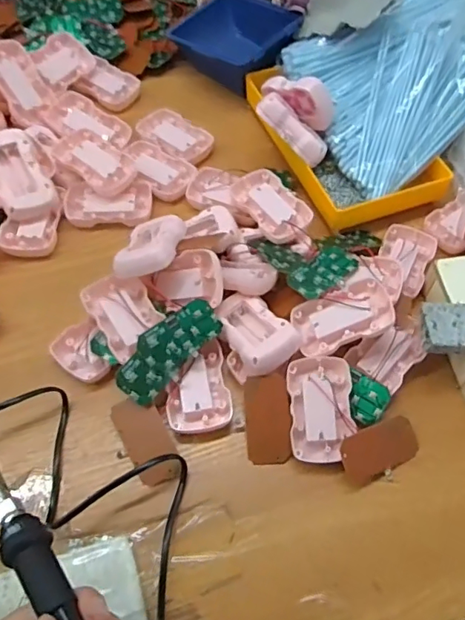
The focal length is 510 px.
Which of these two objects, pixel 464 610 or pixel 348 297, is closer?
pixel 464 610

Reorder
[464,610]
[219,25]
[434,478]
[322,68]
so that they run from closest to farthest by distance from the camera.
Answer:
[464,610] < [434,478] < [322,68] < [219,25]

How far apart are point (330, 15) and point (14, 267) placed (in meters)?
0.468

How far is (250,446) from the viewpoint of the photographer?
0.425m

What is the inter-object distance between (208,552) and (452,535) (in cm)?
19.4

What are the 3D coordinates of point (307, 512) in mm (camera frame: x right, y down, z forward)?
(60, 162, 396)

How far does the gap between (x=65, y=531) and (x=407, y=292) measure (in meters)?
0.376

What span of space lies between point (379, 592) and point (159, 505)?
183 millimetres

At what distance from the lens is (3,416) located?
1.447ft

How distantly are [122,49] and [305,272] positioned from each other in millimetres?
429

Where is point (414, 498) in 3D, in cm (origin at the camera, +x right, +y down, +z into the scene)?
(15.0, 15.6, 40.2)

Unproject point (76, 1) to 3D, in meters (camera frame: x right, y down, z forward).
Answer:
(-0.200, -0.398, 0.719)

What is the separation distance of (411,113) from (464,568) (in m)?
0.451

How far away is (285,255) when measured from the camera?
50.6 cm

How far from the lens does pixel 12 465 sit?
1.358 feet

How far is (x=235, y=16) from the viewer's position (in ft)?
2.363

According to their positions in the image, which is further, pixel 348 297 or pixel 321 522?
pixel 348 297

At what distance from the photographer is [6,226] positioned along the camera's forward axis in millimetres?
546

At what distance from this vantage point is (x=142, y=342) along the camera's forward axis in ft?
1.429

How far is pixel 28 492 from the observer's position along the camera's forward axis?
1.337 ft

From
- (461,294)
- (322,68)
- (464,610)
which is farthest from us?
(322,68)

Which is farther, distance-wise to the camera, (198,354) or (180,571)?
(198,354)

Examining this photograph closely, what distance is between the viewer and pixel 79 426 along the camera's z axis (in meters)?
0.442
